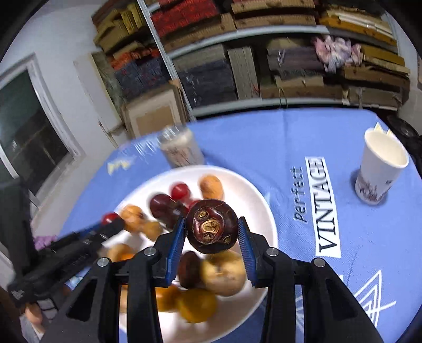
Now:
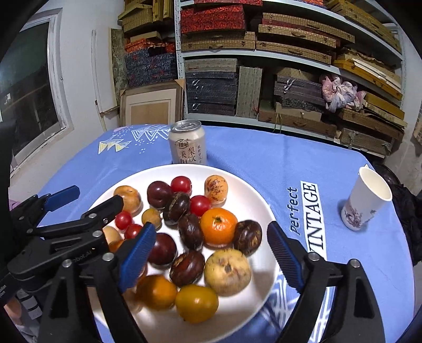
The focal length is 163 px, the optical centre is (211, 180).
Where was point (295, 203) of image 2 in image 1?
[300, 185]
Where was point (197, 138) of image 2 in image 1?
[186, 142]
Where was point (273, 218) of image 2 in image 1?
[268, 209]
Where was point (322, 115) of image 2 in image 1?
[324, 78]
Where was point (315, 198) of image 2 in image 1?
[323, 174]
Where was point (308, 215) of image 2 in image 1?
[316, 197]
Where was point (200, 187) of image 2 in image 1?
[196, 189]
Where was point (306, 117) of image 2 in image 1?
[308, 85]
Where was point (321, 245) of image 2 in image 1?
[333, 230]
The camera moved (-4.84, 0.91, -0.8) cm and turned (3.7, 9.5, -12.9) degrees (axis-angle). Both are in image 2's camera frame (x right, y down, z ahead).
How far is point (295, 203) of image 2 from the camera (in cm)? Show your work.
Match in image 1: (300, 185)
Lens distortion: too large to triangulate
Estimated depth: about 23.4 cm
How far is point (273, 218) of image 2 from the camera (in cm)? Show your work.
Match in image 1: (268, 209)
Lens distortion: too large to triangulate
Estimated depth: about 17.5 cm
